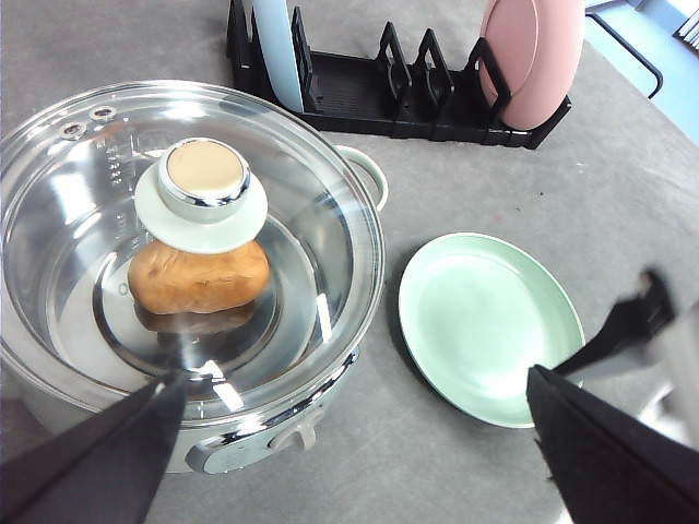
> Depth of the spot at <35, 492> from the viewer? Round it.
7 centimetres.
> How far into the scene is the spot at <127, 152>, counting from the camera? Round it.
35 centimetres.
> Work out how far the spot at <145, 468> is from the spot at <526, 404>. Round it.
44 centimetres.
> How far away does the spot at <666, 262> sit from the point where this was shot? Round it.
66 centimetres.
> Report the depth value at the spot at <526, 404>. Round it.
48 centimetres.
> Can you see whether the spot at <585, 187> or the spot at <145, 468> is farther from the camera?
The spot at <585, 187>.
